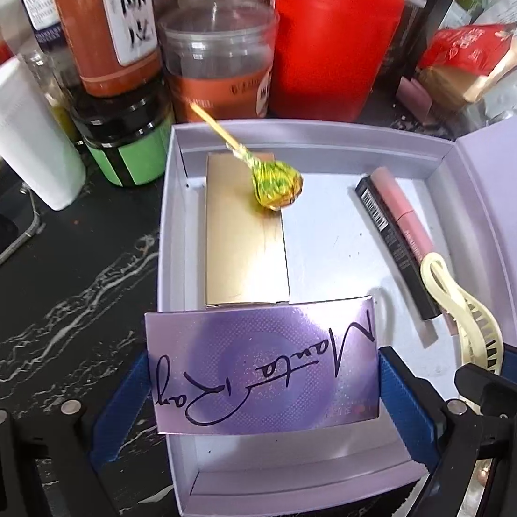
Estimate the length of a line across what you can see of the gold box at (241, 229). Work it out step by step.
Real size: about 4.3 cm
Edges: (206, 229), (282, 229)
Size in the image = 282 - 206 = 76 px
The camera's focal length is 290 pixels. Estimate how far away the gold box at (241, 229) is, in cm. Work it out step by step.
Depth = focal length * real size / size in the image = 290 * 4.3 / 76 = 16.4 cm
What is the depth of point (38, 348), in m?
0.162
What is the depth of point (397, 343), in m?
0.180
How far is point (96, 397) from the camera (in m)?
0.071
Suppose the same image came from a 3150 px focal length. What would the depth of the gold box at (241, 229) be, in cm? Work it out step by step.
Depth = focal length * real size / size in the image = 3150 * 4.3 / 76 = 178.2 cm
